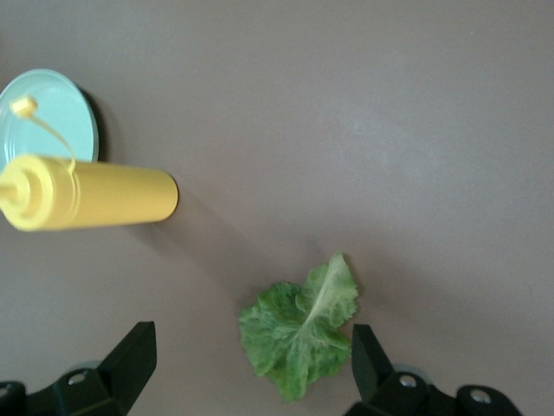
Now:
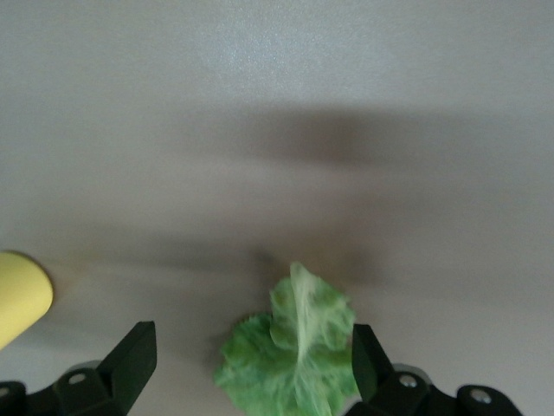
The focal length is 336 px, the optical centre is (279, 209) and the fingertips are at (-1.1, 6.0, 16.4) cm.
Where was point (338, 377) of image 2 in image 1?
[323, 354]
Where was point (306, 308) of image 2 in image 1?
[330, 282]
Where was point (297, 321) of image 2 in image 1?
[318, 293]
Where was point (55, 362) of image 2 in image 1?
[153, 264]
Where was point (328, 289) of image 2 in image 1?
[349, 278]
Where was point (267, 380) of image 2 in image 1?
[277, 328]
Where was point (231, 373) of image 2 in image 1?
[256, 313]
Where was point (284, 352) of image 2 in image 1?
[297, 314]
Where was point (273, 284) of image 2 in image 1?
[312, 267]
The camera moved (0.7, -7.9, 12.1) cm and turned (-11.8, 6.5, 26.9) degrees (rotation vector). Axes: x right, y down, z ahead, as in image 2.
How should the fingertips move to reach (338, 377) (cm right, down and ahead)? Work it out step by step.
In image 1: (323, 354)
Lens distortion: small
With the camera's turn undone = (323, 354) rotated by (11.8, -6.5, -26.9) degrees = (325, 254)
Disparity in y = 254 - 377 = -123 px
Pixels from centre = 254 - 209 = 45 px
Depth = (focal length · move down - pixels from centre · move ahead) / disparity = (336 · (-7.9) - 45 · 12.1) / (-123) = (-2654.4 - 544.5) / (-123) = -3198.9 / (-123) = 26.0 cm
Right of the camera = (x - centre x) · depth / focal length = (338 - 279) · 26.0 / 336 = 4.6 cm
Down from the camera = (y - centre y) · depth / focal length = (377 - 209) · 26.0 / 336 = 13.0 cm
Offset = (right, down, depth) - fingertips = (4.6, 13.0, 26.0) - (-1.1, 6.0, 16.4) = (5.7, 7.0, 9.6) cm
Would the fingertips close on that exact spot? no
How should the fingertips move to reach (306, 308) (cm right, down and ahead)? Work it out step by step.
In image 1: (330, 282)
Lens distortion: small
With the camera's turn undone = (330, 282) rotated by (11.8, -6.5, -26.9) degrees = (303, 192)
Disparity in y = 192 - 308 = -116 px
Pixels from centre = 192 - 209 = -17 px
Depth = (focal length · move down - pixels from centre · move ahead) / disparity = (336 · (-7.9) - (-17) · 12.1) / (-116) = (-2654.4 - (-205.7)) / (-116) = -2448.7 / (-116) = 21.1 cm
Right of the camera = (x - centre x) · depth / focal length = (306 - 279) · 21.1 / 336 = 1.7 cm
Down from the camera = (y - centre y) · depth / focal length = (308 - 209) · 21.1 / 336 = 6.2 cm
Offset = (right, down, depth) - fingertips = (1.7, 6.2, 21.1) - (-1.1, 6.0, 16.4) = (2.8, 0.2, 4.7) cm
Would the fingertips close on that exact spot? no
